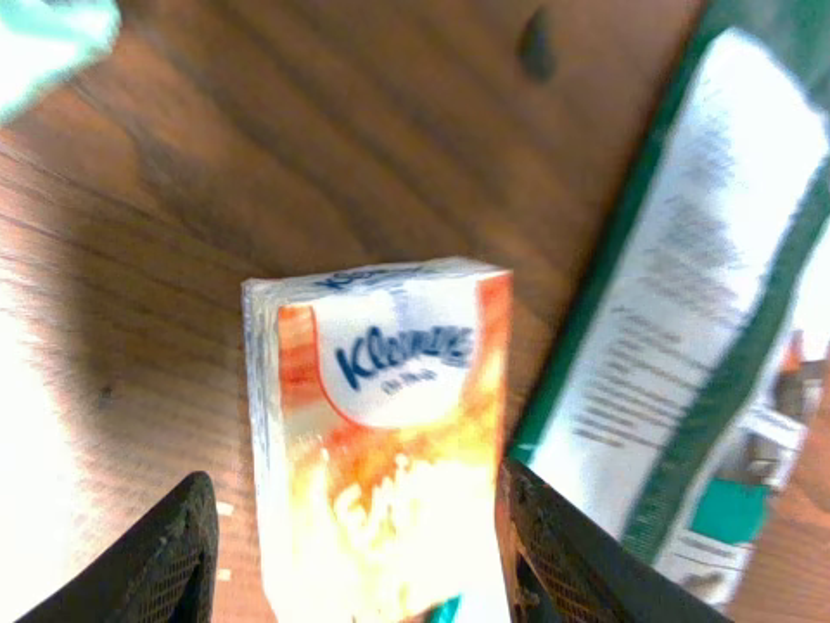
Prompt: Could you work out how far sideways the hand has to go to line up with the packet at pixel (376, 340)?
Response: 0.6 centimetres to the right

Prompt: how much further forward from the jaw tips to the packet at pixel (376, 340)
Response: About 2.0 centimetres

